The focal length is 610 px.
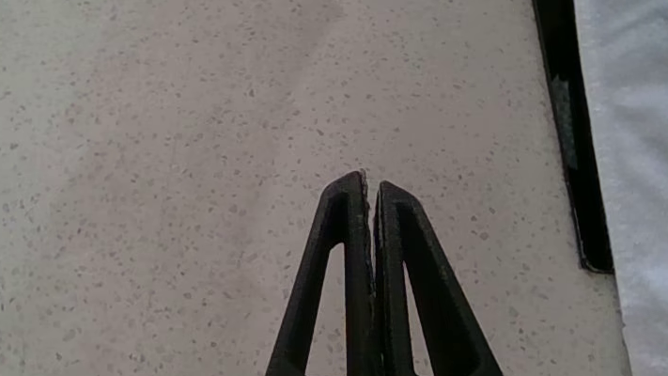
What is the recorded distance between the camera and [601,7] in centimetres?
39.1

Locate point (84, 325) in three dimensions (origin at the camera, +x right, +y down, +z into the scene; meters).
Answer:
(-0.118, 0.065, 0.279)

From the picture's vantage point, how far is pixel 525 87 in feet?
1.191

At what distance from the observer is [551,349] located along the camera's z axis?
28.1 centimetres

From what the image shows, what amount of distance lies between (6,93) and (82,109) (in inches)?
1.99

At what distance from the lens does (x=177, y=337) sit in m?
0.277

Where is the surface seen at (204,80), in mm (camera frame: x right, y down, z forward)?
(-77, -63, 360)

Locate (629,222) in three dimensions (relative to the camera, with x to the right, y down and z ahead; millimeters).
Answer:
(151, 18, 319)

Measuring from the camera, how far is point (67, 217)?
309mm

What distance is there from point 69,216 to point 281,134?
0.121m

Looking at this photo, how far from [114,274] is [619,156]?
272 mm

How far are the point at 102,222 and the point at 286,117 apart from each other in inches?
4.53

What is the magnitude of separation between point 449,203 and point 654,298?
10.8cm

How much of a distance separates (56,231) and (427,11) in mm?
257

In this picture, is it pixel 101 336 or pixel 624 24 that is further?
pixel 624 24

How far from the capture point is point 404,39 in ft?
1.250

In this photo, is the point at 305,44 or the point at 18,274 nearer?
the point at 18,274

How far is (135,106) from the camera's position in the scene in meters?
0.349

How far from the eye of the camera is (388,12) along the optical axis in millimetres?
394

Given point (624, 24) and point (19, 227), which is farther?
point (624, 24)

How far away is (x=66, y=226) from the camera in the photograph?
30.6 cm
